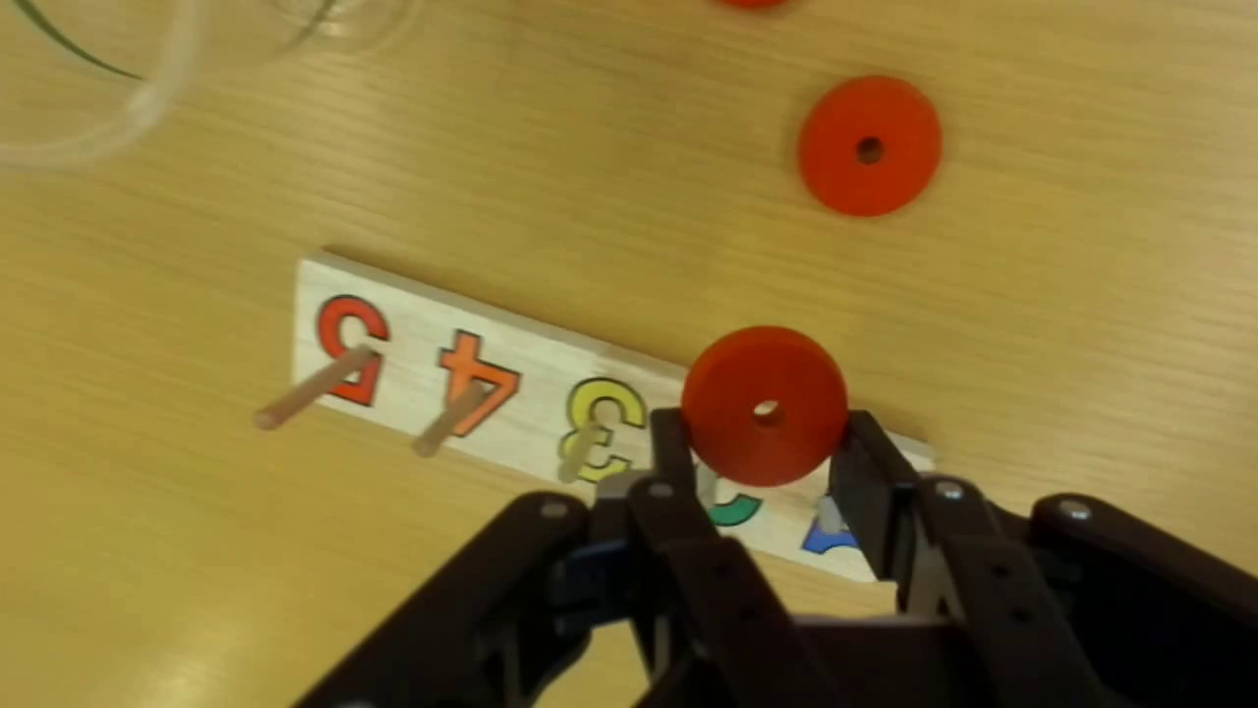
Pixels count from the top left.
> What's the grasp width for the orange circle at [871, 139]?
3.7 centimeters
